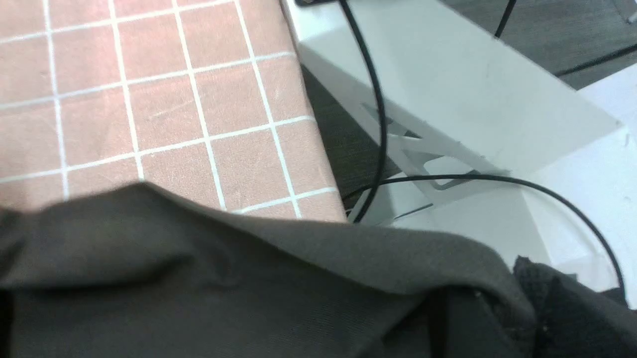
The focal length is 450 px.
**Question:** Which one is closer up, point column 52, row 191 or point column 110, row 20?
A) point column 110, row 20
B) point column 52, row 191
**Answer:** B) point column 52, row 191

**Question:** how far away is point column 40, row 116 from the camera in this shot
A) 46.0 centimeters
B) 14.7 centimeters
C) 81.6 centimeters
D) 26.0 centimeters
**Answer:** D) 26.0 centimeters

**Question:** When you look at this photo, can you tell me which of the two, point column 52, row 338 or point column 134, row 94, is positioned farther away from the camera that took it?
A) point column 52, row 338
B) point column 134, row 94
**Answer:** B) point column 134, row 94

